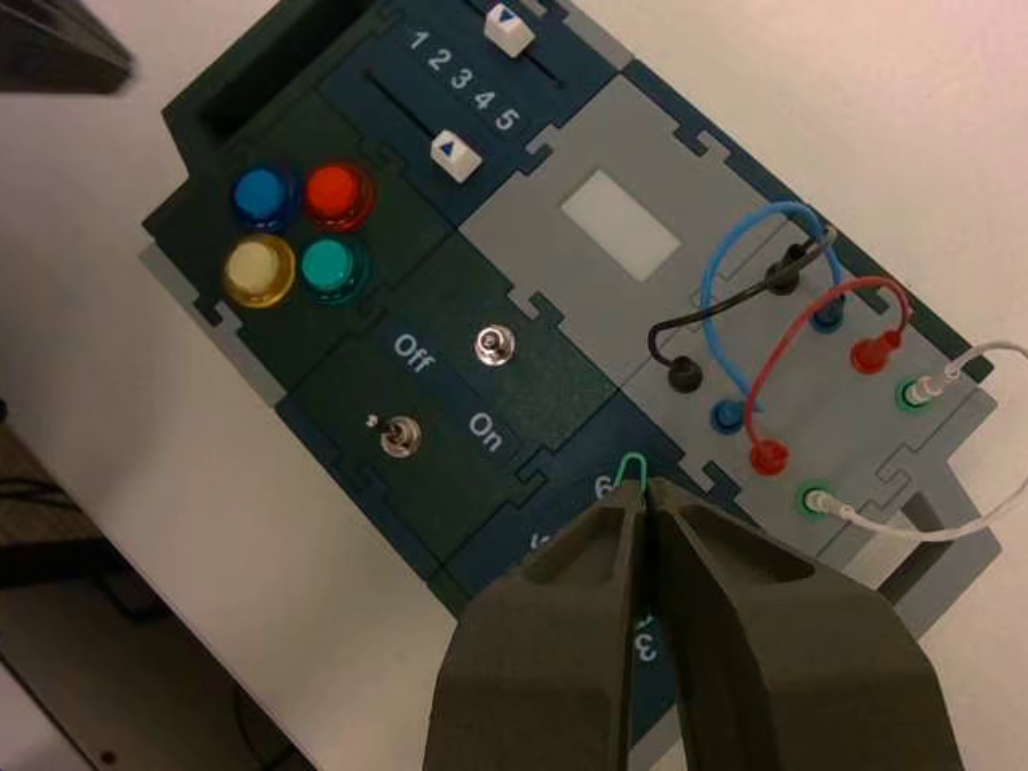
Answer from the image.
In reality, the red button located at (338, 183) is 2.8 centimeters wide.
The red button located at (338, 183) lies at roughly 29.3 centimeters from the camera.
